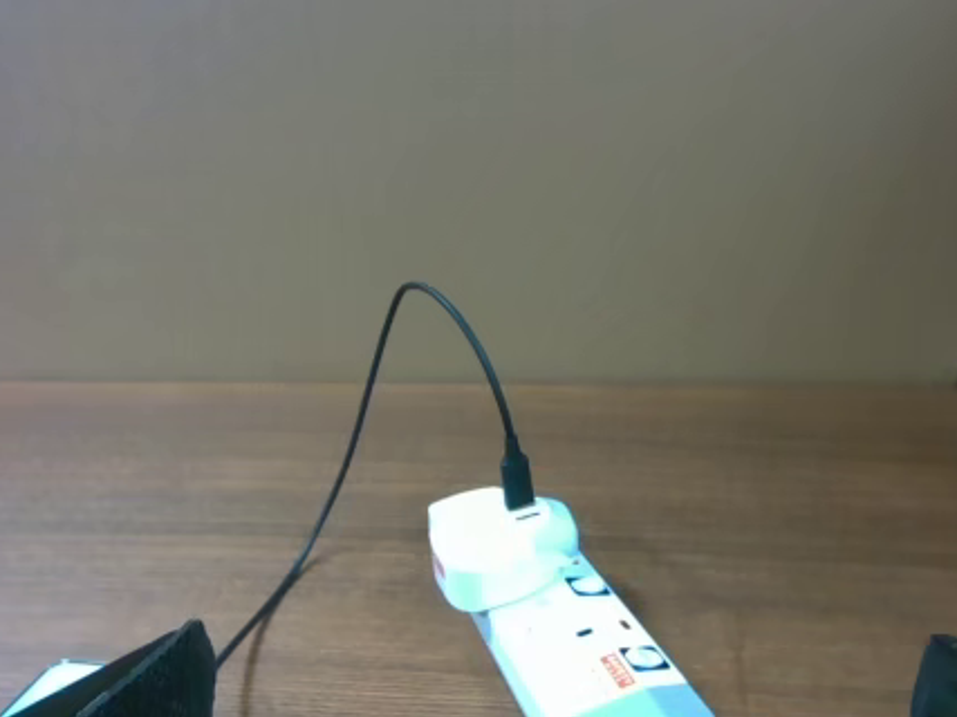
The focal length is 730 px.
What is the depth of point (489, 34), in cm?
53.7
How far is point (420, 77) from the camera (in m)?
0.552
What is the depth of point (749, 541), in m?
0.434
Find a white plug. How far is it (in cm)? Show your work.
Position in the image: (505, 547)
Edge pixels: (434, 559), (575, 531)
Size in pixels = sqrt((575 - 434)^2 + (559 - 531)^2) = 144 px
Actual size: about 6.8 cm
Distance = focal length * actual size / size in pixels = 730 * 6.8 / 144 = 34.5 cm
